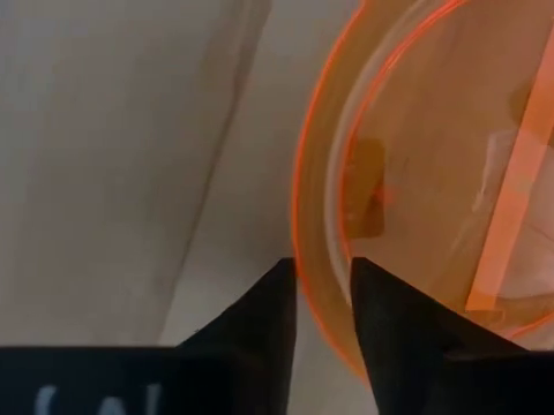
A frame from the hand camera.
How far does the spot at column 498, row 271 lie from the point of view of this shot, in mm?
142 millimeters

Check which of the spot at column 380, row 263 and the spot at column 544, row 327 is farther from the camera.
The spot at column 544, row 327

Depth to the spot at column 214, row 141, please. Give it in mm.
107 millimeters

